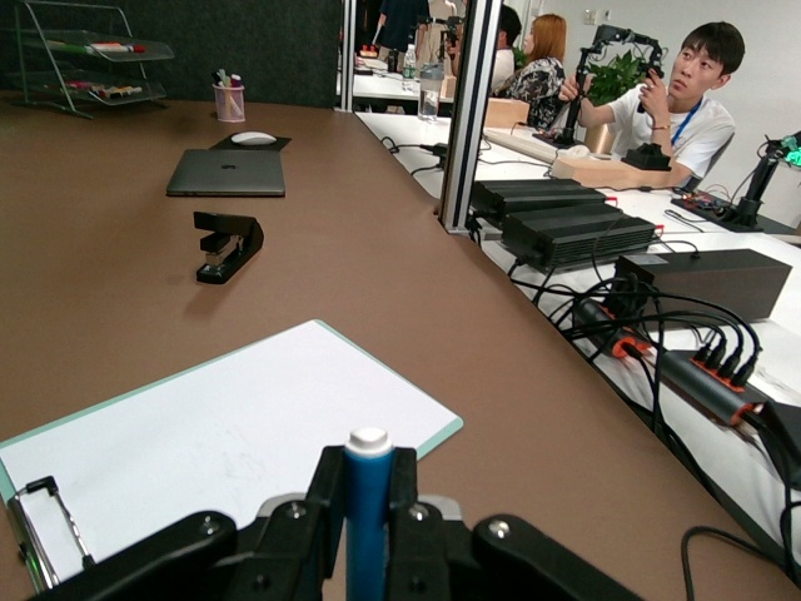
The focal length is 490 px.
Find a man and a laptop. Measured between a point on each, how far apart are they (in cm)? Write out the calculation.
Man: pixel (688, 124), depth ≈ 178.2 cm
Laptop: pixel (204, 172), depth ≈ 97.3 cm
Gap across the image ≈ 151.6 cm
Depth gap = 178.2 − 97.3 = 80.9 cm
Straight-line distance = √(gap across the image² + depth gap²) = √(151.6² + 80.9²) = 171.8 cm
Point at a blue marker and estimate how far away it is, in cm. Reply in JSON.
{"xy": [368, 447], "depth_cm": 14.1}
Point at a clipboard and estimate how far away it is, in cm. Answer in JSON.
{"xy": [227, 435], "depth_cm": 39.6}
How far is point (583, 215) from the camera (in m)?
0.838
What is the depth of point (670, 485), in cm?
39.7
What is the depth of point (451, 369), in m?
0.505
